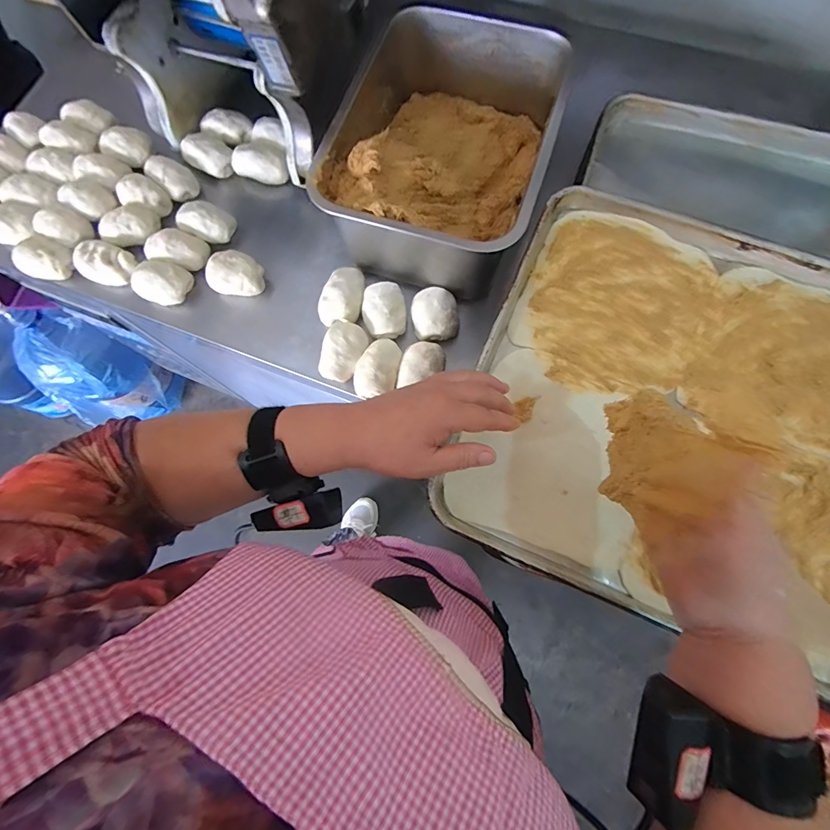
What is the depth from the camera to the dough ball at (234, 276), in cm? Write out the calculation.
Opposite edges: (204, 273), (264, 273)
Physical span across the view ≈ 8.7 cm
Apparent span = 264 - 204 = 60 px
Focal length ≈ 410 px
Depth = focal length · physical span / apparent span = 410 · 8.7 / 60 = 59.4 cm
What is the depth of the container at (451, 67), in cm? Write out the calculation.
Opposite edges: (484, 16), (396, 281)
Physical span across the view ≈ 38.1 cm
Apparent span = √((484 - 396)² + (281 - 16)²) = 279 px
Depth = focal length · physical span / apparent span = 410 · 38.1 / 279 = 56.0 cm
